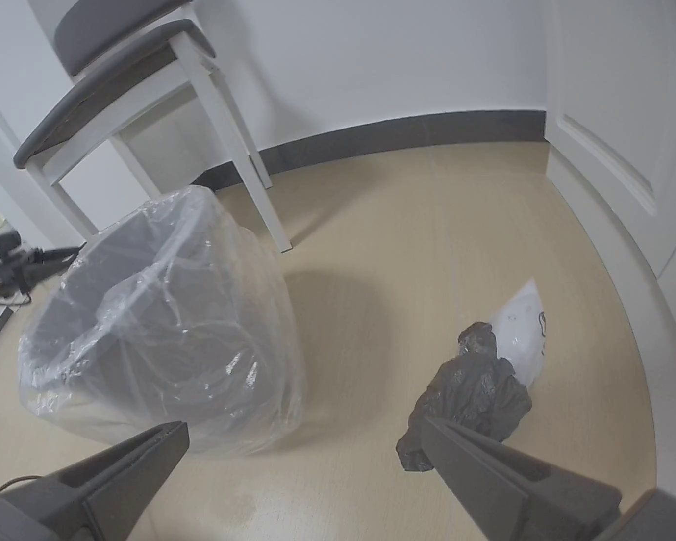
> Which object lies further away from the lens, the surface at (303,317) or the surface at (375,478)? Tell me briefly.
The surface at (303,317).
> Looking from the camera, how much further away is the surface at (359,233) than the surface at (525,281)? Give it in centimetres. Answer in a sentence.
The surface at (359,233) sits 16.7 cm further back.
> Between the surface at (380,322) and the surface at (488,334), which is nearer the lens? Answer in a sentence.
The nearer one is the surface at (488,334).
> How much distance separates the camera from the surface at (86,170)? Give it in centimetres. Answer in a sentence.
The depth is 60.1 cm.
> I want to know how far the surface at (525,281) is from the surface at (359,233). Give it in centimetres. Tell me briefly.
Best guess: 29.8 cm.
